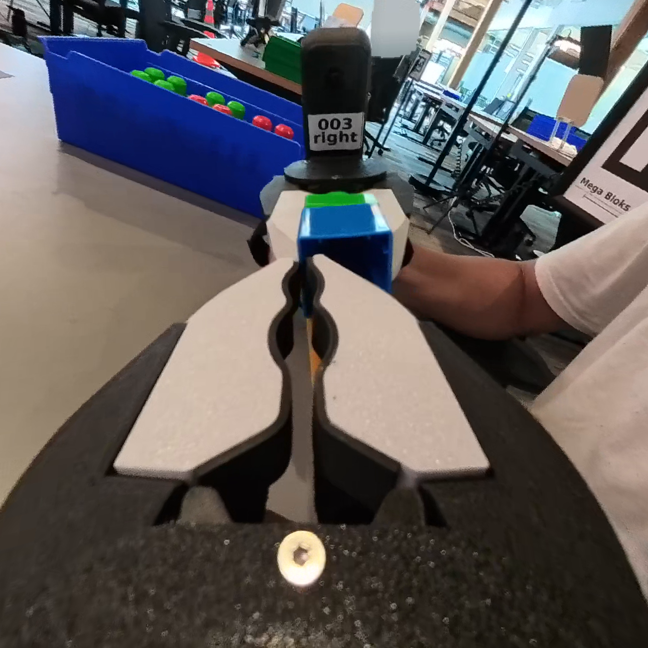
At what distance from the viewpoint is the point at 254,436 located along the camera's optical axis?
0.229 ft

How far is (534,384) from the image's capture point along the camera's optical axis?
0.485 meters

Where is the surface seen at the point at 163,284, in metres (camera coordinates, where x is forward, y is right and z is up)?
(0.306, -0.131, 0.033)

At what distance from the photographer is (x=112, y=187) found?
15.13 inches

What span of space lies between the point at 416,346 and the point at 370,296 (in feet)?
0.071

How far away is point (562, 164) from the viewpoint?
85.48 inches

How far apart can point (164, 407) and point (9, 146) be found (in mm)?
463

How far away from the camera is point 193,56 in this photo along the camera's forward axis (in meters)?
2.377

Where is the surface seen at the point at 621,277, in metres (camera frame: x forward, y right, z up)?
(0.388, 0.289, 0.048)

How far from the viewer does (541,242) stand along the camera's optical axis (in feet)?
11.572

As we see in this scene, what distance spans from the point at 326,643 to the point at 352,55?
268mm

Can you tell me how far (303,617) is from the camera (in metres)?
0.047

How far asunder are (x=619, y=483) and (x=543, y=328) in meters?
0.187

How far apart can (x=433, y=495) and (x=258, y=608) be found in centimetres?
3.0

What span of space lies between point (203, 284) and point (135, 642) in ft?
0.985

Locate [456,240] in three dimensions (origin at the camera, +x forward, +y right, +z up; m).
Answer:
(2.983, 1.011, 0.660)

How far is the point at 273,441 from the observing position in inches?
2.78

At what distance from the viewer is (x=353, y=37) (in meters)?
0.218
